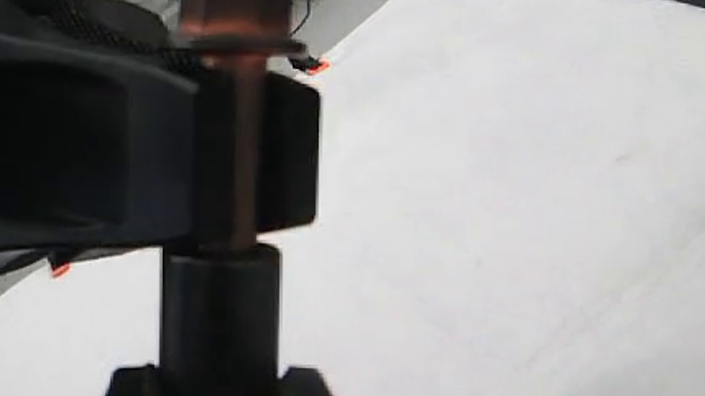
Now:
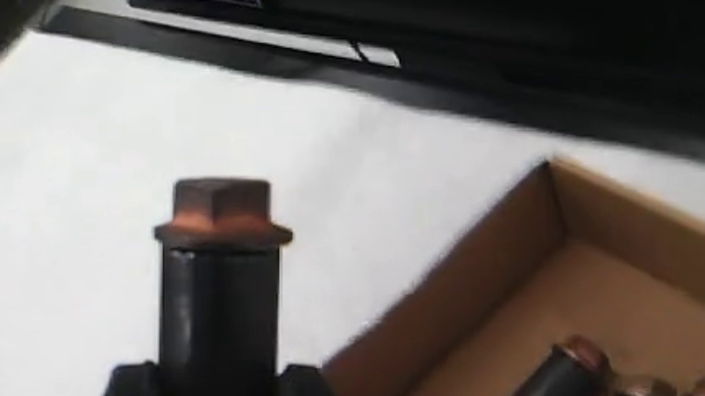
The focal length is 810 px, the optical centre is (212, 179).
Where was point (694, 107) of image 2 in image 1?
out of view
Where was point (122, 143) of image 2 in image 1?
[566, 55]
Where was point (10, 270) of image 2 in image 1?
[452, 145]
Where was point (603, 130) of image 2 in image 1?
out of view
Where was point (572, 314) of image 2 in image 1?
out of view
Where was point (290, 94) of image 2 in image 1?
out of view
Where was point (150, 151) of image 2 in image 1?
[602, 63]
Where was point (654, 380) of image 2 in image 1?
out of view
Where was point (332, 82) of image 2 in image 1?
out of view
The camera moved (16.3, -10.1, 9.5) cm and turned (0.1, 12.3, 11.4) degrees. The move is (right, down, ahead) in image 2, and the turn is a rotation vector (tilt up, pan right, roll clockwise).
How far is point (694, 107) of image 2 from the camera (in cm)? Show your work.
Match in image 1: out of view, so can't triangulate
Estimated depth ≈ 34.4 cm
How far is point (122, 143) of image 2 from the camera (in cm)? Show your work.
Match in image 1: (566, 55)
Lens distortion: small
Without the rotation = (566, 55) rotated by (-0.1, -12.3, -11.4) degrees = (346, 17)
Shift in x = 346 - 122 = 224 px
Pixels from centre = 346 - 212 = 134 px
Depth = (focal length · move right - pixels from centre · move ahead) / shift = (810 · 16.3 - 134 · 9.5) / 224 = (13203 - 1273) / 224 = 11930 / 224 = 53.3 cm
